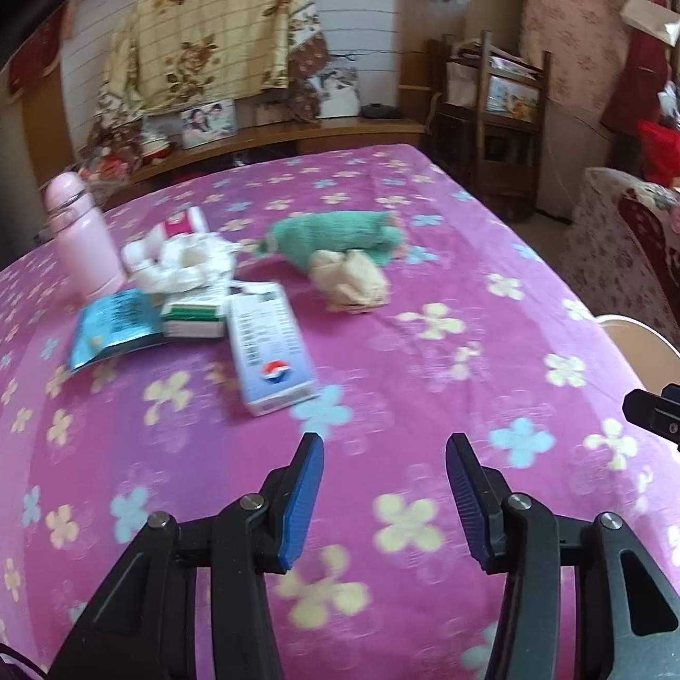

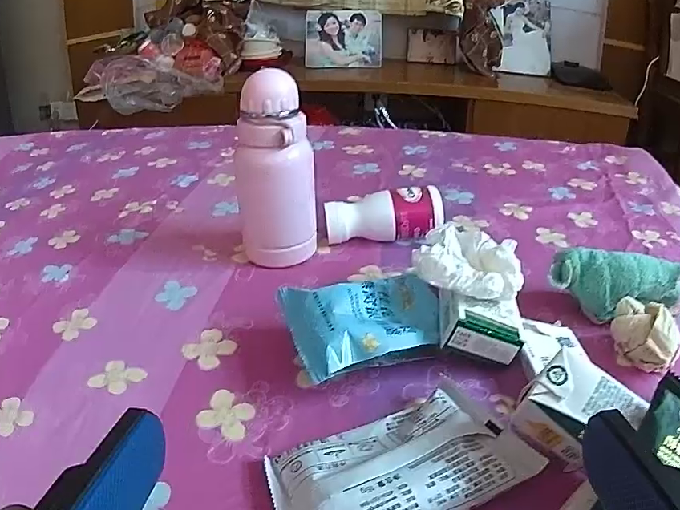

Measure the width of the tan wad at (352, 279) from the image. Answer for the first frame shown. 6.1 cm
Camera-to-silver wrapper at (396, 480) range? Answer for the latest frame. 22.6 cm
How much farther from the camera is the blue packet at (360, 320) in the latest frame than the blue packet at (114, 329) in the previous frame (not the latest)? 11.8 cm
